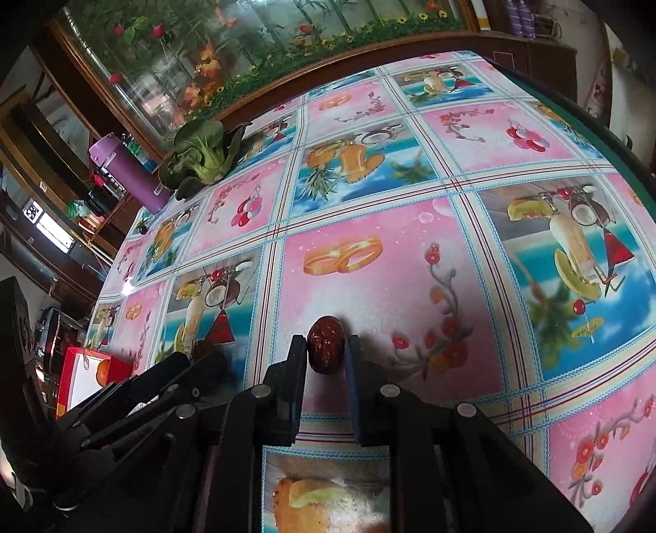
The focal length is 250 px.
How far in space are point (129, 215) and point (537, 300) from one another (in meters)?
1.799

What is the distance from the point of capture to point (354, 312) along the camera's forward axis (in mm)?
140

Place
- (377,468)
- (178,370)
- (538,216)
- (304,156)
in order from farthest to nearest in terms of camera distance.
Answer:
(304,156), (178,370), (538,216), (377,468)

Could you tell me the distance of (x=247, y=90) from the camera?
3.048 feet

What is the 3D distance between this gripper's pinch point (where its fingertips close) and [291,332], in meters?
0.030

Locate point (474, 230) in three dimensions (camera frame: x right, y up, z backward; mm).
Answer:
(91, 29, -132)

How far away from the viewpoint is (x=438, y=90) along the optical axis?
244mm

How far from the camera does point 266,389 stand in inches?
3.10

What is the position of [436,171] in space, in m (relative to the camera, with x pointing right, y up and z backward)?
(0.086, 0.082, -0.170)

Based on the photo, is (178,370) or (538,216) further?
(178,370)

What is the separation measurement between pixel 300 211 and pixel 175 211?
29.4 centimetres

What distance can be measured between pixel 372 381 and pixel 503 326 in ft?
0.238

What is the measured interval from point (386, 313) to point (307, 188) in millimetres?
145

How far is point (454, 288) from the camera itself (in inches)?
4.79

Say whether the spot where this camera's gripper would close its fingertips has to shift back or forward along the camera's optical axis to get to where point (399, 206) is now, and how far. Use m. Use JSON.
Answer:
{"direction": "forward", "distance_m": 0.037}

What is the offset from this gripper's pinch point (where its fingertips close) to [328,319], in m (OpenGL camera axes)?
(0.001, 0.015, 0.000)

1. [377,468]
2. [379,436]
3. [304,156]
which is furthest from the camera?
[304,156]

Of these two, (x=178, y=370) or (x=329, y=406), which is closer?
(x=329, y=406)

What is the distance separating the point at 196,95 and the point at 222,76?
0.156 m

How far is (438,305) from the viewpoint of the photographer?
121mm

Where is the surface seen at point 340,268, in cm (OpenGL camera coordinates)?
(0.9, 0.6, -16.0)

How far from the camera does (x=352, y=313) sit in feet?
0.459

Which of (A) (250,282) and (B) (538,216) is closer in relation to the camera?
(B) (538,216)

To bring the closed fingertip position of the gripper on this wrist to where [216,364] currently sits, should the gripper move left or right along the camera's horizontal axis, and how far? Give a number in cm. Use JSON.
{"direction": "left", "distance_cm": 7.0}

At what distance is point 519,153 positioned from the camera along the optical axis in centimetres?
14.4

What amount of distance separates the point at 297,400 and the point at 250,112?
1248 mm

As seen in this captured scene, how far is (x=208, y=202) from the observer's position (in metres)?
0.315
